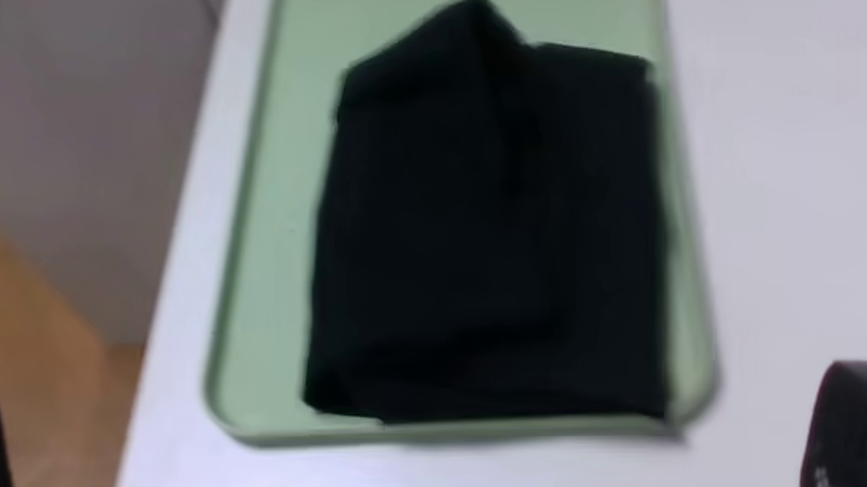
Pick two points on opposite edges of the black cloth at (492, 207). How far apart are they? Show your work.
Actual span ≈ 18.8 cm
Edges: (319, 209), (659, 206)
Span in the image = sqrt((659 - 319)^2 + (209 - 206)^2) = 340 px
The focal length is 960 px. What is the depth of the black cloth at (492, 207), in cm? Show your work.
Depth = focal length * actual span / span in the image = 960 * 18.8 / 340 = 53.1 cm
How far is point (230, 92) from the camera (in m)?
0.68
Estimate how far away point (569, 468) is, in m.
0.47
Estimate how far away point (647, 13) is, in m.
0.63
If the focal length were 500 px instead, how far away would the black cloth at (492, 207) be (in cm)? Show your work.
Depth = focal length * actual span / span in the image = 500 * 18.8 / 340 = 27.6 cm
